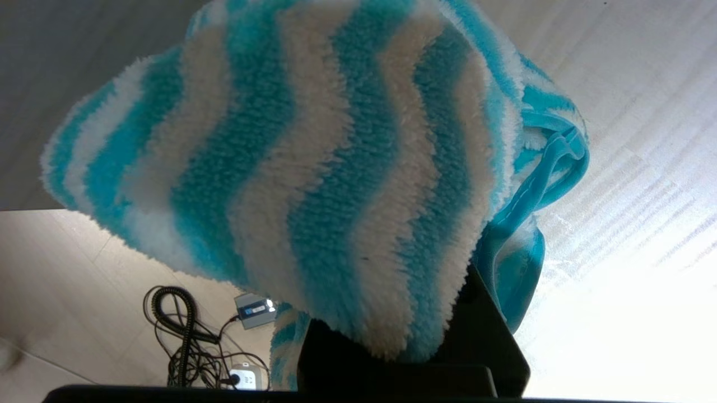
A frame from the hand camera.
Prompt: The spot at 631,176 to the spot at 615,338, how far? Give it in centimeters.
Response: 8.5

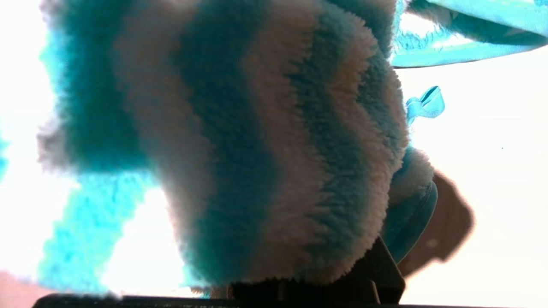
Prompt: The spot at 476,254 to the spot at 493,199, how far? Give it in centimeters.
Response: 3.4

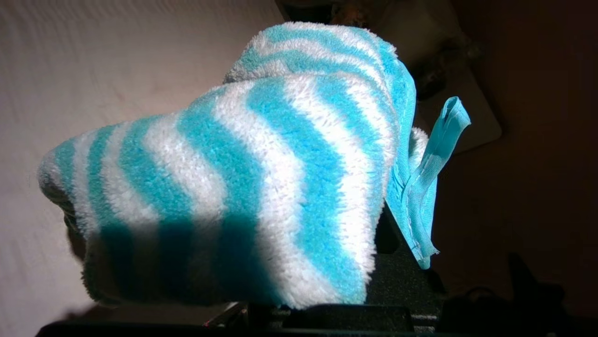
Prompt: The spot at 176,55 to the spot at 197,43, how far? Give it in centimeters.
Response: 4.7

